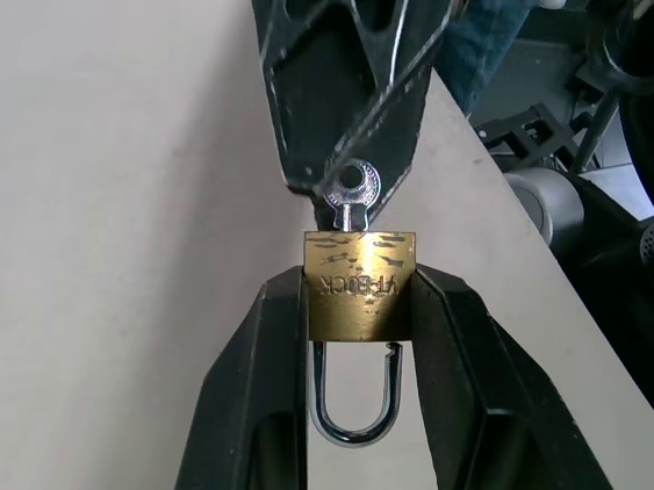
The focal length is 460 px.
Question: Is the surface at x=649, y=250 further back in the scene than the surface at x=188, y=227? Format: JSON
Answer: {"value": true}

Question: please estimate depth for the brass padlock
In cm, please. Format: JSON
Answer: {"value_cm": 9.3}

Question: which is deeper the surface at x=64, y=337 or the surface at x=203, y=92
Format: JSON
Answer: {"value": "surface at x=203, y=92"}

